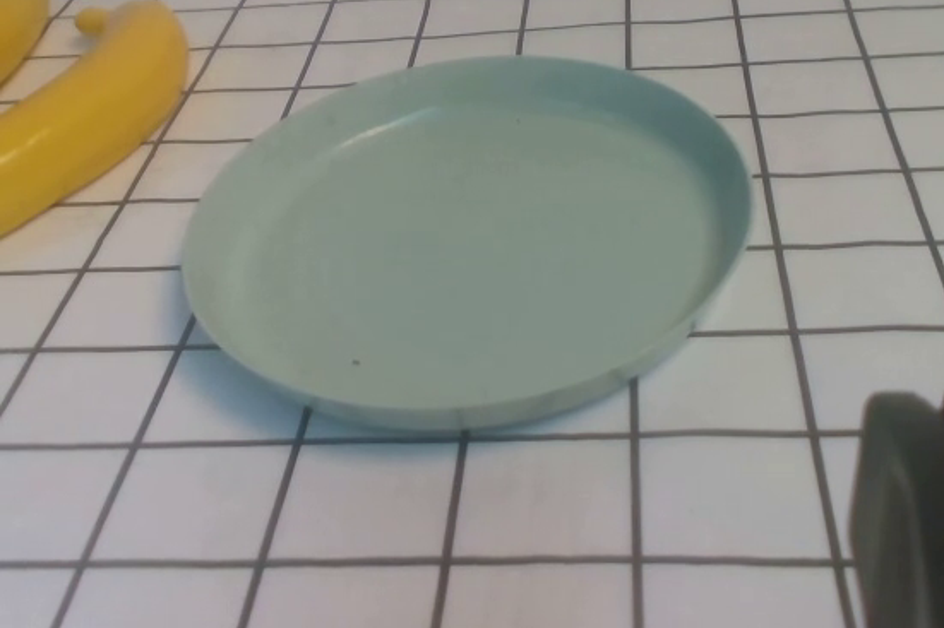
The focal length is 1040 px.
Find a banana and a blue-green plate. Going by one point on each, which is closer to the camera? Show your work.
Banana: at (74, 129), depth ≈ 39.8 cm
Blue-green plate: at (463, 245), depth ≈ 36.0 cm
Comparison: 36.0 < 39.8
Answer: blue-green plate
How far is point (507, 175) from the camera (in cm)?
38.7
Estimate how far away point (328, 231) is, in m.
0.37
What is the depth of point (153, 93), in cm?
42.7
